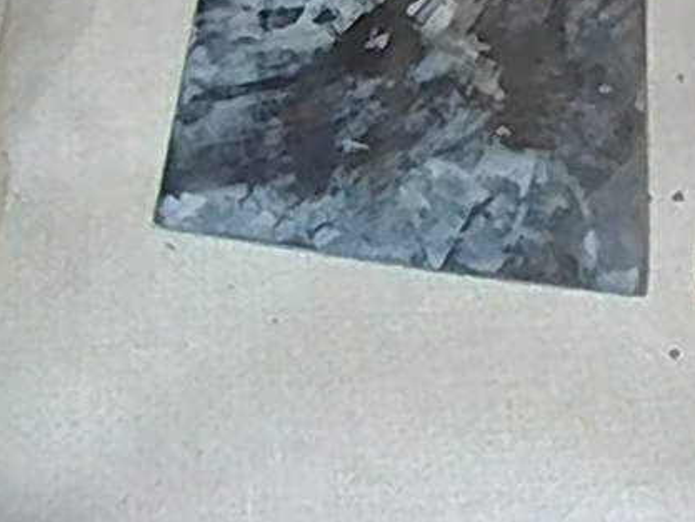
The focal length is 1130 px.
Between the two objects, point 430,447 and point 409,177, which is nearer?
point 430,447

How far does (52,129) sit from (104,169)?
0.049ft

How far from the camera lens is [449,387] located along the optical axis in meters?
0.216

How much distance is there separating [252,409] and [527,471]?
2.01 inches

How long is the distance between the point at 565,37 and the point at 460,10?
0.077ft

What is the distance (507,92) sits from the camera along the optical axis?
24.1cm

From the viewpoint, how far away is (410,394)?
0.216 metres

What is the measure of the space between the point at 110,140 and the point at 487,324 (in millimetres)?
87

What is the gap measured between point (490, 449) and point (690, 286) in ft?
0.172

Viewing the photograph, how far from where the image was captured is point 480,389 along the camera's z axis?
0.216 m

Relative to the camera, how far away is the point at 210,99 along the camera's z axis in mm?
240

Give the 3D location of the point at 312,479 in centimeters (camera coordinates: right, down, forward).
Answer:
(-0.6, 3.9, 21.0)

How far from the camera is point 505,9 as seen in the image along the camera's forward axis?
24.7 centimetres

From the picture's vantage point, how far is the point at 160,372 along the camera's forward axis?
217 mm

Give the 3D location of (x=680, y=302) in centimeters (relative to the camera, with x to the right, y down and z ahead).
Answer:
(6.5, 0.8, 22.4)

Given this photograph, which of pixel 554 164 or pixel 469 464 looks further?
pixel 554 164

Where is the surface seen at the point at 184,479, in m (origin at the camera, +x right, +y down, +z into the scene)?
(-0.030, 0.039, 0.210)

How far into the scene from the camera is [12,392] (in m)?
0.218

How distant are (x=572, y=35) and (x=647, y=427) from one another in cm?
8.5

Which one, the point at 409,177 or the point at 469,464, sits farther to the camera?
the point at 409,177

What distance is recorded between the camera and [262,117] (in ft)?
0.781
